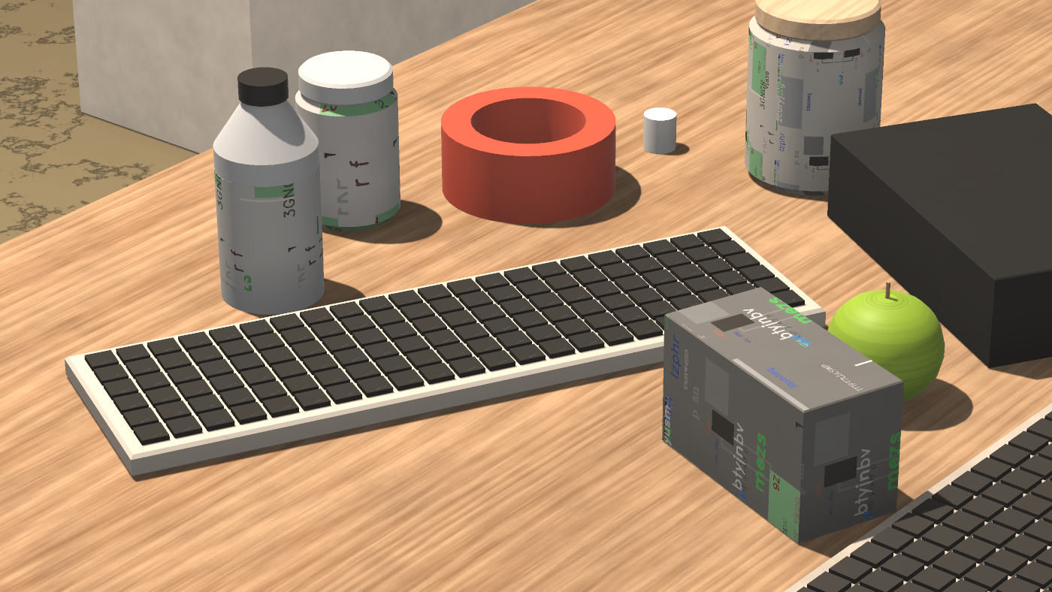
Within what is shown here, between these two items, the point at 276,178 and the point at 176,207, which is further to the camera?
the point at 176,207

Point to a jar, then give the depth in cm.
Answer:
(353, 137), 188.7 cm

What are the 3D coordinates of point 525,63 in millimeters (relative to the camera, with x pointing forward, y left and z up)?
(2176, 0, 170)

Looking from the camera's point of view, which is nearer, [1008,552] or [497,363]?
[1008,552]

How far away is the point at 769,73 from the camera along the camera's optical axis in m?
1.939

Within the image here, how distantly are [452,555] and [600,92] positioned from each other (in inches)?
24.86

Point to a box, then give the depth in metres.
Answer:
[959,221], 1.795 metres

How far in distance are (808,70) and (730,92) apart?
0.206 meters

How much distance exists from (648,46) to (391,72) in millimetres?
357

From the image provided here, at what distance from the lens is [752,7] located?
2.273m

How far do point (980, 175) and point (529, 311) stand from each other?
301 millimetres

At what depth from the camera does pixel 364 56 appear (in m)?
1.916

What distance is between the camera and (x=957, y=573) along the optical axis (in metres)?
1.518

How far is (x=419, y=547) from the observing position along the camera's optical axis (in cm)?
157.6

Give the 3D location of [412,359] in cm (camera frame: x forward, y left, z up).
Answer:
(172.9, 6.5, -3.7)

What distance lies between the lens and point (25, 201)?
4.223m

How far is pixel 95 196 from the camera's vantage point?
4238 mm

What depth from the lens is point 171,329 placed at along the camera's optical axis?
1.801 m

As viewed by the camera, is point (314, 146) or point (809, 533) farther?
point (314, 146)
